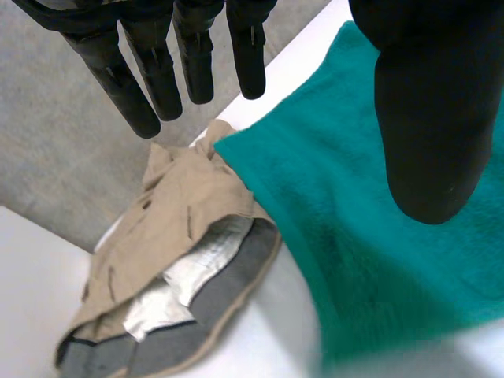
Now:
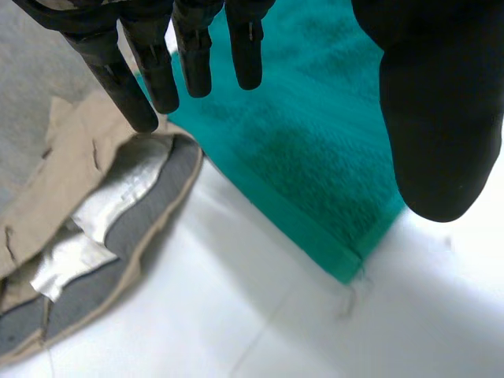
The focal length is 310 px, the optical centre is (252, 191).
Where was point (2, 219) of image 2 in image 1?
[106, 257]
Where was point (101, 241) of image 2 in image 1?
[186, 305]
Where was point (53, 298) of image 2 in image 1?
[139, 340]
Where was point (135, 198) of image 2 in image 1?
[218, 268]
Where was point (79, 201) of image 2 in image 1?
[172, 262]
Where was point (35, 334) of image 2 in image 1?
[121, 371]
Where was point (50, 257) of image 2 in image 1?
[139, 301]
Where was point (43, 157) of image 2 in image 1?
[143, 207]
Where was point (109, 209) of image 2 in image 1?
[195, 275]
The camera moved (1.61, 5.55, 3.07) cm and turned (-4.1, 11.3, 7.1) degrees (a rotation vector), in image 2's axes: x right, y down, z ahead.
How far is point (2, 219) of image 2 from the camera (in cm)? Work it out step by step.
In image 1: (106, 257)
Lens distortion: small
Without the rotation = (106, 257) rotated by (4.1, -11.3, -7.1) degrees = (35, 264)
Shift in y = 264 - 219 = 45 px
Pixels from centre = 264 - 191 = 73 px
Depth = (focal length * move down - pixels from centre * move ahead) / shift = (310 * 5.55 - 73 * 3.07) / 45 = (1720.5 - 224.11) / 45 = 1496.39 / 45 = 33.3 cm
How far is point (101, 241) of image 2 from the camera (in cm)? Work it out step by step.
In image 1: (186, 305)
Lens distortion: small
Without the rotation = (186, 305) rotated by (4.1, -11.3, -7.1) degrees = (135, 298)
Shift in y = 298 - 241 = 57 px
Pixels from centre = 298 - 191 = 107 px
Depth = (focal length * move down - pixels from centre * move ahead) / shift = (310 * 5.55 - 107 * 3.07) / 57 = (1720.5 - 328.49) / 57 = 1392.01 / 57 = 24.4 cm
